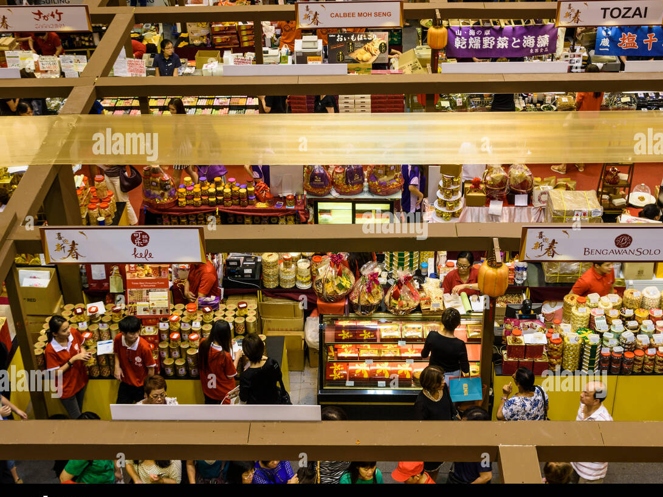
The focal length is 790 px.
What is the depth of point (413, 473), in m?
6.488
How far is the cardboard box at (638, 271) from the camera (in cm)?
884.4
